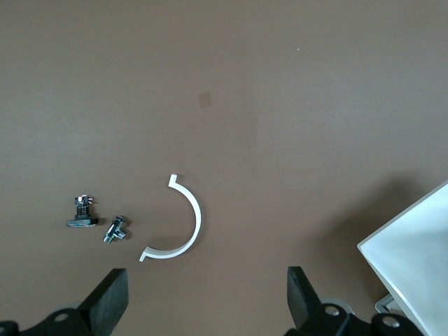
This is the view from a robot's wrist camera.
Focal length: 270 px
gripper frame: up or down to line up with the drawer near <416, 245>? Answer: Down.
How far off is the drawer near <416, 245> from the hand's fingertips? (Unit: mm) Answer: 411 mm.
